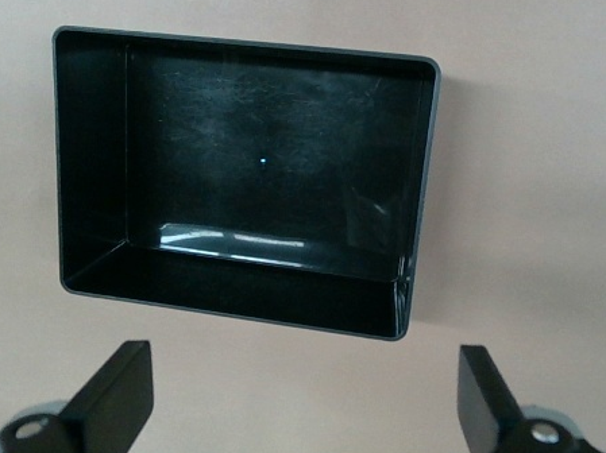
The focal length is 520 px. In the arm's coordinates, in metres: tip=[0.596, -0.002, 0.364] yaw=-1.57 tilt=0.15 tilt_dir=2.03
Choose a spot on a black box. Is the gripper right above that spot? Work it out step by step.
Black box: at (249, 47)
Spot straight below the gripper: (378, 162)
Offset right in the image ≈ -0.113 m
Offset up in the image ≈ 0.111 m
Image right, in the arm's axes = (cos(yaw), sin(yaw)) = (cos(-1.57), sin(-1.57)) = (0.001, -1.000)
Image up, in the arm's axes = (-sin(yaw), cos(yaw)) = (1.000, 0.001)
Move = offset right * image right + offset up * image up = -0.113 * (0.001, -1.000) + 0.111 * (1.000, 0.001) = (0.111, 0.113) m
Target = tip + move = (0.596, -0.002) + (0.111, 0.113) = (0.707, 0.111) m
Length of the move = sqrt(0.111^2 + 0.113^2) = 0.158 m
Lined up (within 0.02 m)? 0.158 >= 0.02, so no
